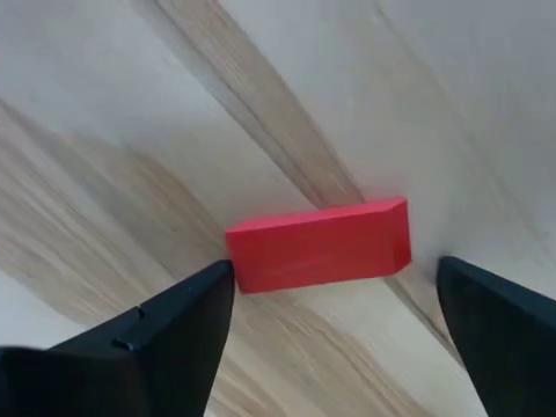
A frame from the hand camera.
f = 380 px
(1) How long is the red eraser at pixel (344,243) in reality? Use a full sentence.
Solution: Physically, the red eraser at pixel (344,243) is about 4.6 centimetres in length.
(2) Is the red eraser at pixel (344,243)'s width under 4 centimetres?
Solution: Yes.
